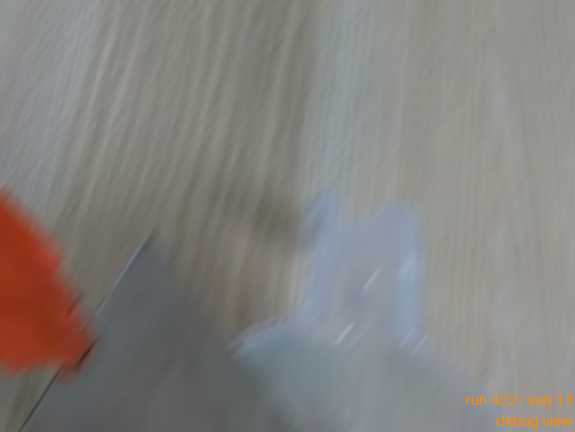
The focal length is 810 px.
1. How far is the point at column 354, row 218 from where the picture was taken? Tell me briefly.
Looks like 298 millimetres.
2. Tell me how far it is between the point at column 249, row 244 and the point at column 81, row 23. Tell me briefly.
Roughly 104 millimetres.
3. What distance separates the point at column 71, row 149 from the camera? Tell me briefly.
Close to 289 millimetres.
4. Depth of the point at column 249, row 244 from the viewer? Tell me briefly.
Roughly 289 millimetres.
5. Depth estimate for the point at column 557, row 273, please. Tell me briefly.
Estimated at 305 millimetres.
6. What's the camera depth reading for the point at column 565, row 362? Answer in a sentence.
It's 295 millimetres away.
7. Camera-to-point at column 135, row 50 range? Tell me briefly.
305 millimetres.
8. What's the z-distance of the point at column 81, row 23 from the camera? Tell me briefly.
Close to 305 millimetres.
